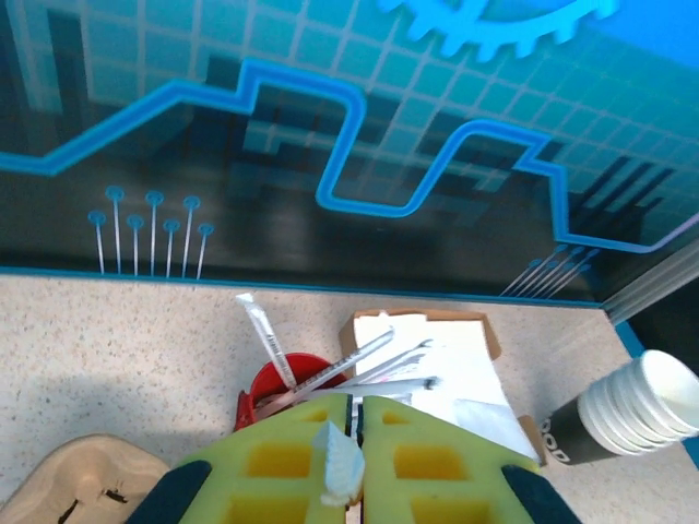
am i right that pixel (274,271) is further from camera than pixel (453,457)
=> yes
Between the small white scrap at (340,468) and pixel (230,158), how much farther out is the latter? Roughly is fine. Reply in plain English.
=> Pixel (230,158) sits deeper in the scene than the small white scrap at (340,468), by 358 mm.
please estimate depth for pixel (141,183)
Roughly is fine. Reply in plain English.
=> From where the picture was taken, pixel (141,183) is about 423 mm away.
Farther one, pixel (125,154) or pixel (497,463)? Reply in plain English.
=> Looking at pixel (125,154) and pixel (497,463), the one further back is pixel (125,154).
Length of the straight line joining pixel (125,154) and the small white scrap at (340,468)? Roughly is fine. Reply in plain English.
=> In the real scene, pixel (125,154) and the small white scrap at (340,468) are separated by 413 mm, point to point.
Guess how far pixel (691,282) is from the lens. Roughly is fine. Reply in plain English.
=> Pixel (691,282) has a depth from the camera of 729 mm.
